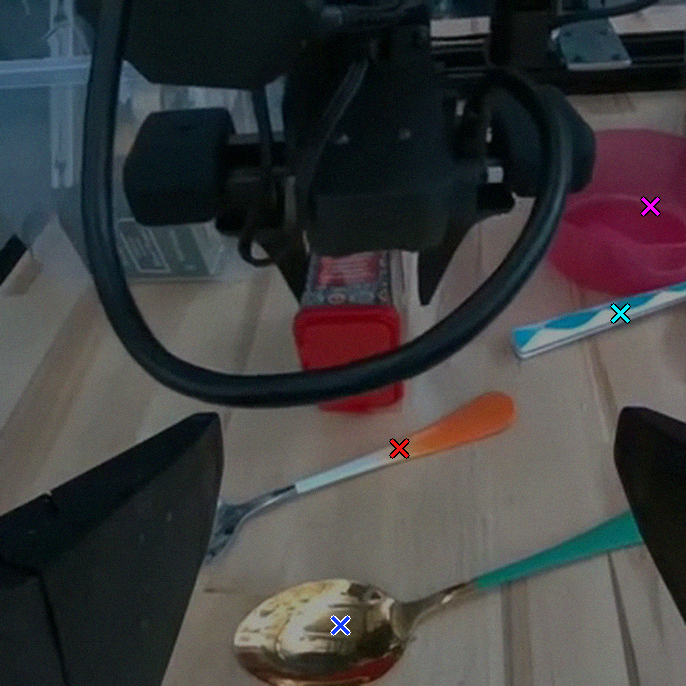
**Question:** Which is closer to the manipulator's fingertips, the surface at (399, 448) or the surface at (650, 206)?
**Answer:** the surface at (399, 448)

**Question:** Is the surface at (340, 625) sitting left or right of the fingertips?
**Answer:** left

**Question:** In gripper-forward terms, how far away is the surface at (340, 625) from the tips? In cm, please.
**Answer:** ~7.7 cm

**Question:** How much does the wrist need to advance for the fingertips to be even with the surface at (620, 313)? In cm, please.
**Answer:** ~21.5 cm

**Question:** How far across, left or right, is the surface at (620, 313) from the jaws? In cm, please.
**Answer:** right: 11.7 cm

